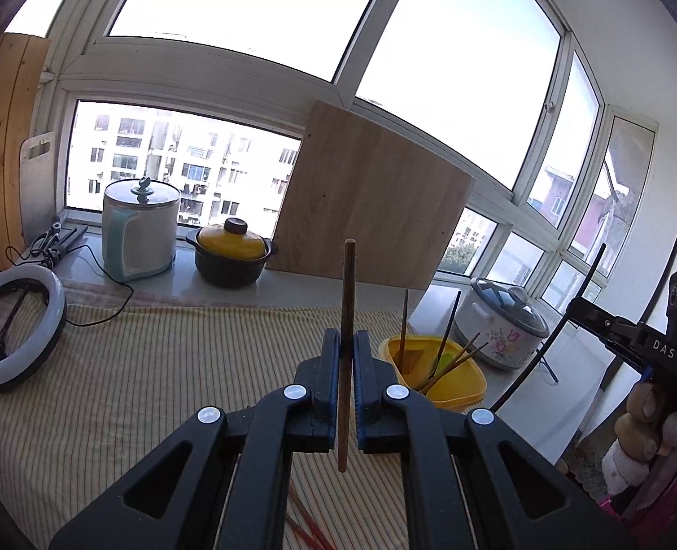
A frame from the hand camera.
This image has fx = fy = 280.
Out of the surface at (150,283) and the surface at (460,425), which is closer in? The surface at (460,425)
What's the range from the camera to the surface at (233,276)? 520 millimetres
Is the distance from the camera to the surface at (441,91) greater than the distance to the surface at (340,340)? Yes
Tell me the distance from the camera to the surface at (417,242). 811 millimetres
